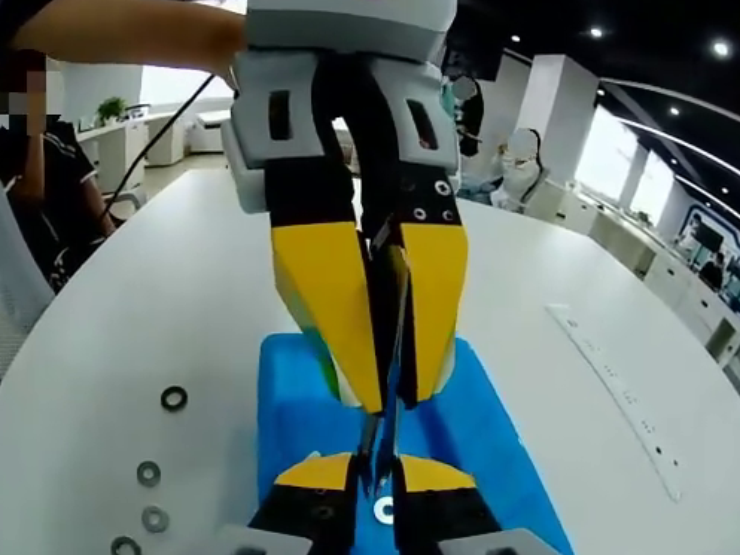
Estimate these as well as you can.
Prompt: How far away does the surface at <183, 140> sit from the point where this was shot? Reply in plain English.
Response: The depth of the surface at <183, 140> is 338.8 centimeters.

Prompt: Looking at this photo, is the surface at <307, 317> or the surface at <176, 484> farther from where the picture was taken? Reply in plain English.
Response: In terms of distance to the camera, between the surface at <307, 317> and the surface at <176, 484> the larger belongs to the surface at <176, 484>.

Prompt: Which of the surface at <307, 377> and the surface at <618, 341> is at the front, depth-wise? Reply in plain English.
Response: In the comparison between the surface at <307, 377> and the surface at <618, 341>, the closer to the camera is the surface at <307, 377>.

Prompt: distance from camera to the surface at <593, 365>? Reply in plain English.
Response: The range from the camera to the surface at <593, 365> is 27.5 centimeters.

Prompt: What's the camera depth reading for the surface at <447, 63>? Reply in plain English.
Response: The surface at <447, 63> sits 151.5 centimeters from the camera.

